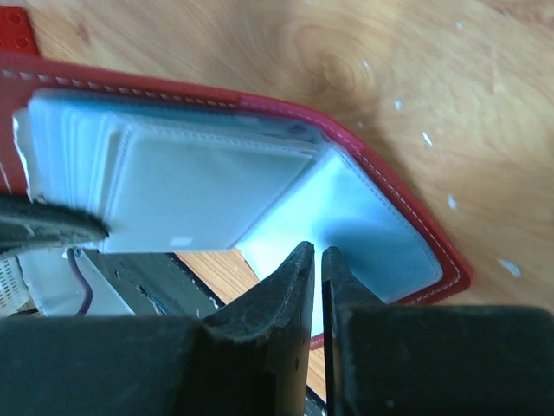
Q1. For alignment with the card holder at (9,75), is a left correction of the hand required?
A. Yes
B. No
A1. A

